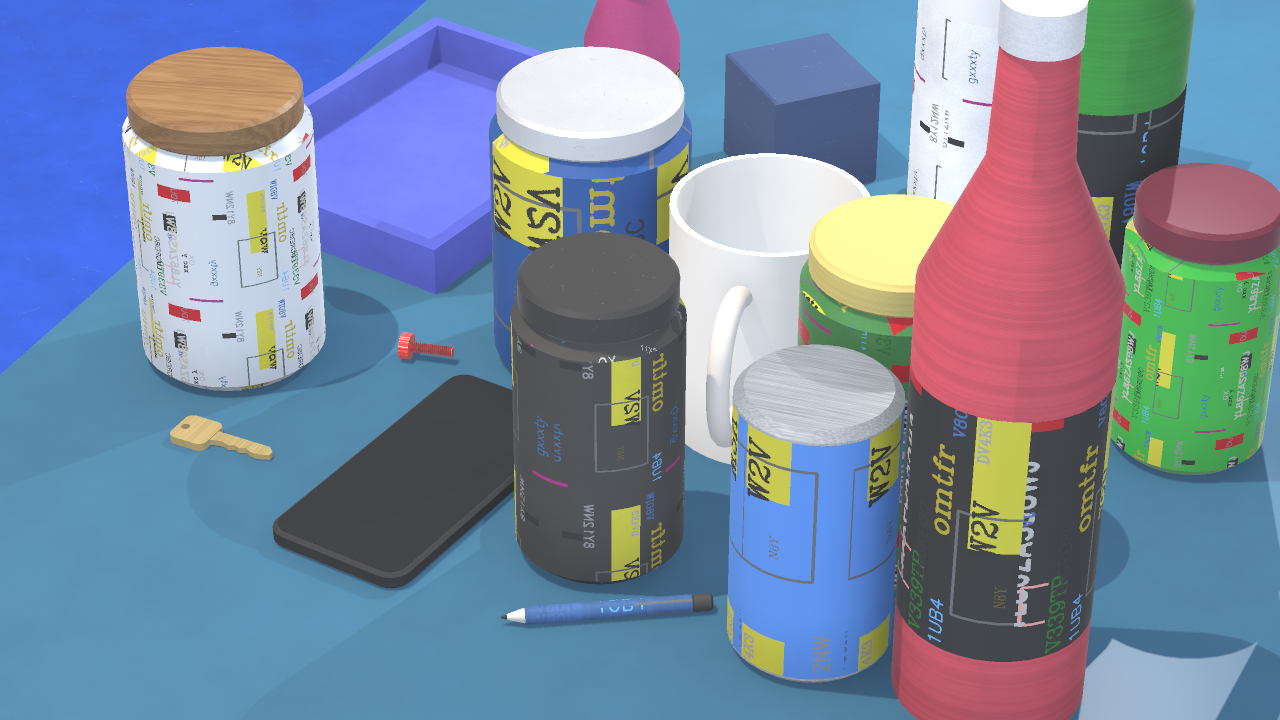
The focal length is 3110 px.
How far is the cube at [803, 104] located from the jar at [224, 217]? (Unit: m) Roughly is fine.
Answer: The cube at [803, 104] and the jar at [224, 217] are 0.3 m apart.
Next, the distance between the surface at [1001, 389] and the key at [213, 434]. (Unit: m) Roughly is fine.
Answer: The surface at [1001, 389] and the key at [213, 434] are 0.4 m apart.
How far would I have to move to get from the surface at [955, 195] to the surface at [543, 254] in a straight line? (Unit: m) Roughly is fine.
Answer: Straight-line distance, the surface at [955, 195] to the surface at [543, 254]: 0.3 m.
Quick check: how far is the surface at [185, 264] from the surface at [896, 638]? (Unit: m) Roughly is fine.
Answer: The distance from the surface at [185, 264] to the surface at [896, 638] is 0.4 m.
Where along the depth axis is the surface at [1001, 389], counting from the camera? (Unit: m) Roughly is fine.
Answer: The estimated depth of the surface at [1001, 389] from the camera is 1.1 m.
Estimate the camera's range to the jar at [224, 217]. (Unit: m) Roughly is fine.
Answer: The jar at [224, 217] has a depth from the camera of 1.3 m.
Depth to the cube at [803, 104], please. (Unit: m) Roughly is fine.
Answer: From where the picture was taken, the cube at [803, 104] is about 1.5 m away.
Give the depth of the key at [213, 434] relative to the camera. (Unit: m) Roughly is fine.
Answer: Along the camera's viewing axis, the key at [213, 434] is 1.4 m out.
